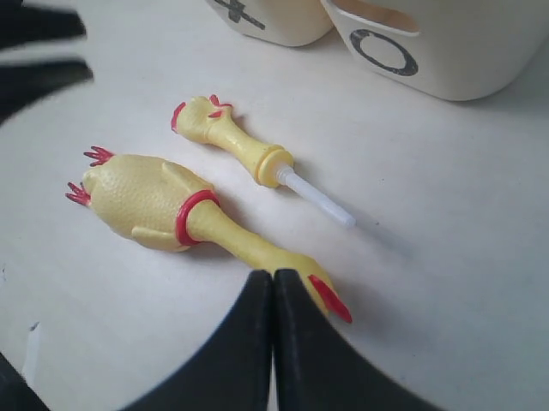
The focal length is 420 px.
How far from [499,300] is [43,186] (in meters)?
0.536

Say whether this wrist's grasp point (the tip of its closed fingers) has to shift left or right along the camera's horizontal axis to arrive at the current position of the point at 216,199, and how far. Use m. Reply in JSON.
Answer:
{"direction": "left", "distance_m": 0.052}

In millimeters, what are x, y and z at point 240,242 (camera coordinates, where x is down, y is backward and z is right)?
(45, -343, -27)

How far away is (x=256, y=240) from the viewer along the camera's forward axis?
342 millimetres

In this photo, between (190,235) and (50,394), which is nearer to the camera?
(190,235)

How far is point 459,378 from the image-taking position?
285mm

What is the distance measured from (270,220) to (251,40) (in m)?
0.220

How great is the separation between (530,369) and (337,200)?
178mm

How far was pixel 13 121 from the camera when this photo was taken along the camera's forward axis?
652 mm

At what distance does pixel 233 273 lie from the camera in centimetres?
38.7

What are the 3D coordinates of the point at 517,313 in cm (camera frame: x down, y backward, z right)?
(8.4, -28.4, 16.2)

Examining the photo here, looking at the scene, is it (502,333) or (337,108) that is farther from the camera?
(337,108)

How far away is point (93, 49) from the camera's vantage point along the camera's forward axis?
24.60 inches

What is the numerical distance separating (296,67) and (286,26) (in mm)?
53

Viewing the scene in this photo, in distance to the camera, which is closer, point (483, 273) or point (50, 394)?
point (483, 273)

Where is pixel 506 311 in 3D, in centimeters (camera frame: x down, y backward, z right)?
(8.3, -28.7, 15.7)

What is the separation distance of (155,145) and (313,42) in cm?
21.2

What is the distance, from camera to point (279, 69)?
1.475 feet

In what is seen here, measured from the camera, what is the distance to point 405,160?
354 millimetres

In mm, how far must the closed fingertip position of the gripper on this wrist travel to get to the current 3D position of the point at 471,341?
229

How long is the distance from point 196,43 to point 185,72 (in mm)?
42

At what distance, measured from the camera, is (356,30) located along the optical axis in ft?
1.051

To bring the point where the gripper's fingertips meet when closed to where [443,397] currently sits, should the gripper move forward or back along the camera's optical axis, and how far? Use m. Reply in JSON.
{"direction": "forward", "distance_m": 0.165}

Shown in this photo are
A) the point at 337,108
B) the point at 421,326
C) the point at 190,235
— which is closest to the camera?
the point at 421,326

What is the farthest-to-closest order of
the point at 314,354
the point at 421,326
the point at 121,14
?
1. the point at 121,14
2. the point at 421,326
3. the point at 314,354

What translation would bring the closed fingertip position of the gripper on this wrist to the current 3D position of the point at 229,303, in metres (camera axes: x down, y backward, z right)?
(0.072, -0.258, -0.039)

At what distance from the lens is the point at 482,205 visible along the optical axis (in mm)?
317
